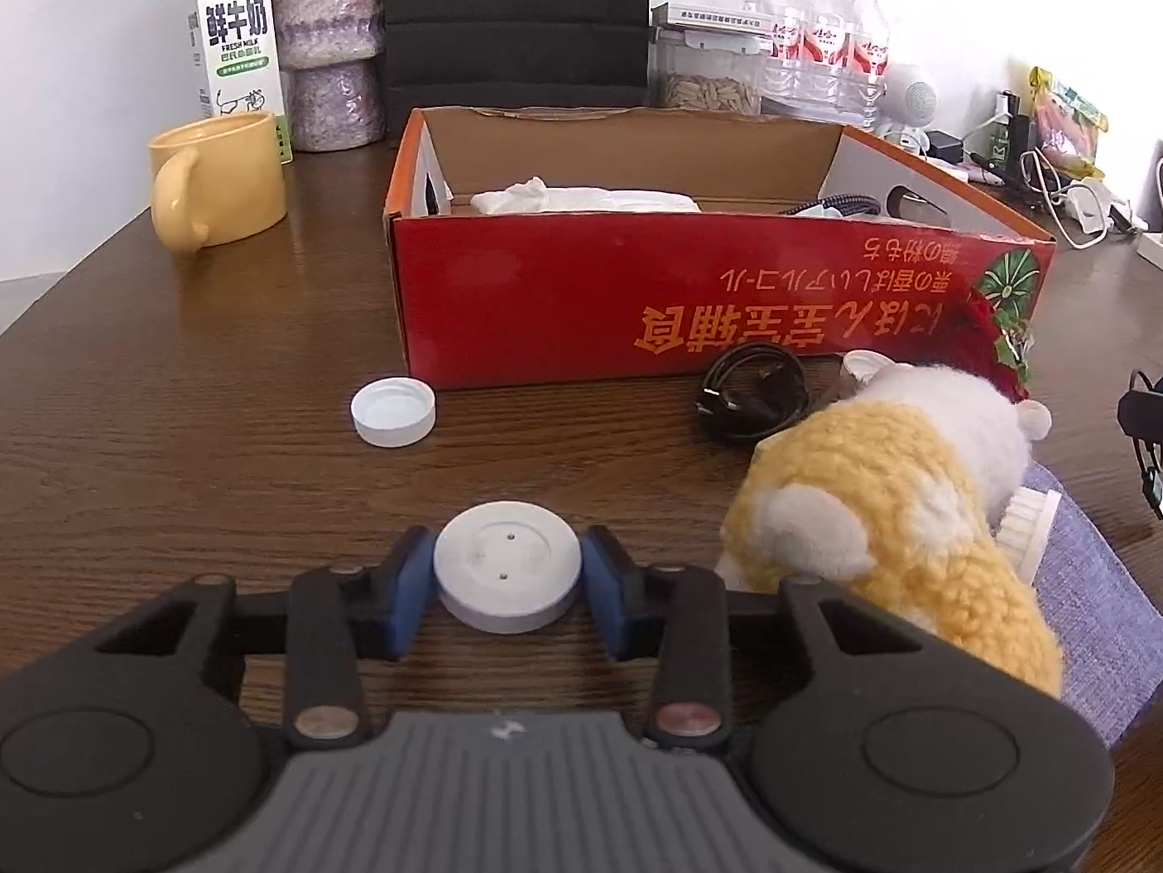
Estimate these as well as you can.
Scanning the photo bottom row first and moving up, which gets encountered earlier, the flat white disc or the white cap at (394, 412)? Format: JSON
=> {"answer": "the flat white disc"}
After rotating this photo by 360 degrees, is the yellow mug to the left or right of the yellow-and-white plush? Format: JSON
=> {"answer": "left"}
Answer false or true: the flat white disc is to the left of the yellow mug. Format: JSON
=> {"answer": "false"}
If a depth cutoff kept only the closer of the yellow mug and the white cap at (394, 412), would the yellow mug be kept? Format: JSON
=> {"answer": "no"}
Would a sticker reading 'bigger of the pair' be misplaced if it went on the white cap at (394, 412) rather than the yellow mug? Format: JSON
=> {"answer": "yes"}
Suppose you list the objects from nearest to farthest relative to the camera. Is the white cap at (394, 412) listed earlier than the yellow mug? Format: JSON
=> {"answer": "yes"}
